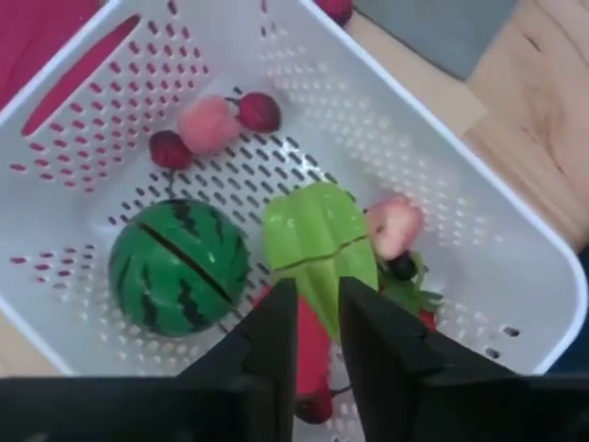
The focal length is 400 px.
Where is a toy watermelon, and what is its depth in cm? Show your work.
Position in the image: (178, 265)
Opposite edges: (179, 199), (179, 337)
Apparent size = 337 - 199 = 138 px
Actual size ≈ 6.3 cm
Depth = focal length · actual size / apparent size = 400 · 6.3 / 138 = 18.3 cm
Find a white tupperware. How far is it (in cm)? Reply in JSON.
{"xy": [474, 210], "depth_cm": 16.2}
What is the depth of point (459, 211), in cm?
17.2
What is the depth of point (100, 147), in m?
0.189
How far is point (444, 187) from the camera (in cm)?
16.6
